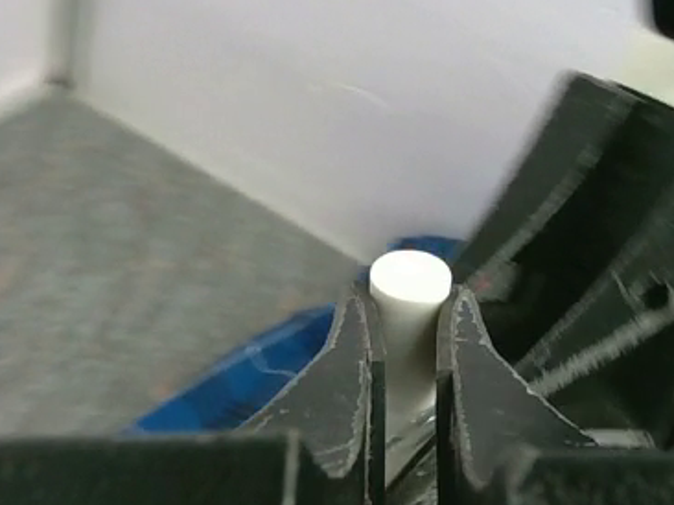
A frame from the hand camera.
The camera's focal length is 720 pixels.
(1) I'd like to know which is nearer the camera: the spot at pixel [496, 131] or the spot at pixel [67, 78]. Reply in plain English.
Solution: The spot at pixel [496, 131] is closer to the camera.
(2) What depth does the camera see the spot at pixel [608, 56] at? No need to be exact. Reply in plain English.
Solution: I'd estimate 643 mm.
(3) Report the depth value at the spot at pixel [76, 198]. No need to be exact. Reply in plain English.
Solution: Close to 775 mm.
